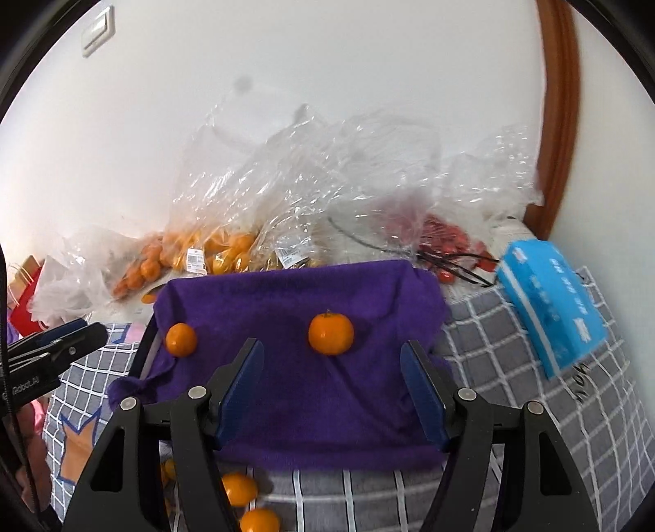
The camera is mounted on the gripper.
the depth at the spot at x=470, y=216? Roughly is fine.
33 centimeters

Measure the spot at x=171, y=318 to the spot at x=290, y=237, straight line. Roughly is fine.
19 centimeters

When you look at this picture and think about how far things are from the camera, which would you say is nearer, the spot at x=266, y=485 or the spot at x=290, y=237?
the spot at x=266, y=485

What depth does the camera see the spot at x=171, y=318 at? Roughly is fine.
28 centimeters

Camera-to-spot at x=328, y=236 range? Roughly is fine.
31 centimeters

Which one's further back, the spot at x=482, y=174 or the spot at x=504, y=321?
the spot at x=482, y=174

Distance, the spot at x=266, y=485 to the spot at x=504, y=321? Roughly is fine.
29 centimeters

